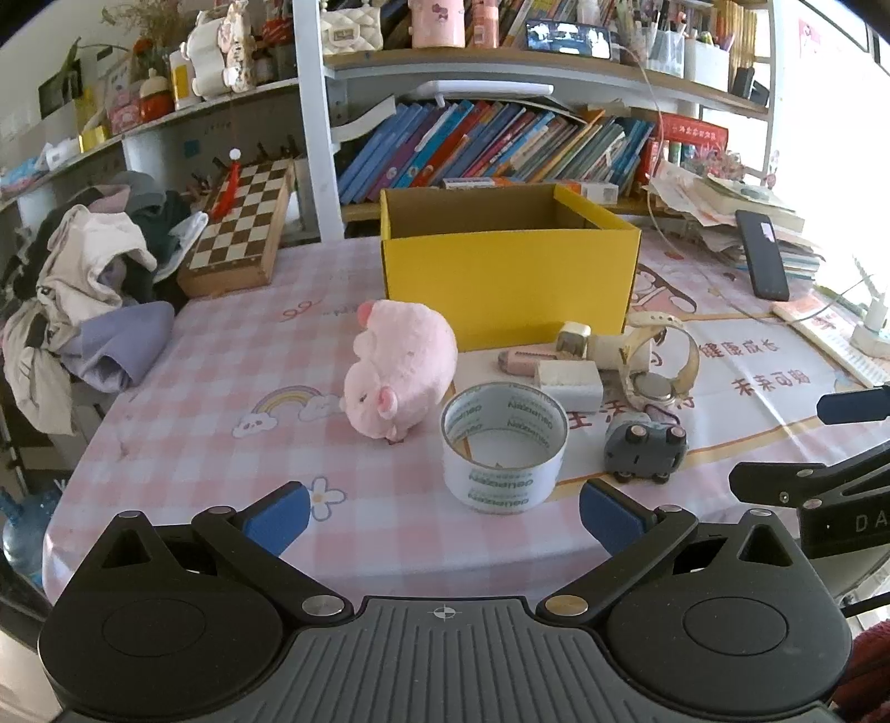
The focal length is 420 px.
Q: How far apart, point to point, are the pale pink plush toy at column 406, row 347 and the yellow-rimmed cardboard box at column 514, row 262? [cm] Roughly is fine.
A: 13
Q: How far apart, point to point, are the black phone at column 755, row 227 and the chessboard at column 233, row 254? [cm] Roughly is fine.
A: 82
Q: Set the gripper width for the pale pink plush toy at column 406, row 347: how wide is it? [cm] Roughly is fine.
A: 7
Q: Whats the length of the pale pink plush toy at column 406, row 347
[cm] Roughly is fine.
A: 10
Q: Now determine: the yellow-rimmed cardboard box at column 514, row 262 or the pale pink plush toy at column 406, row 347, which is farther from the camera?
A: yellow-rimmed cardboard box
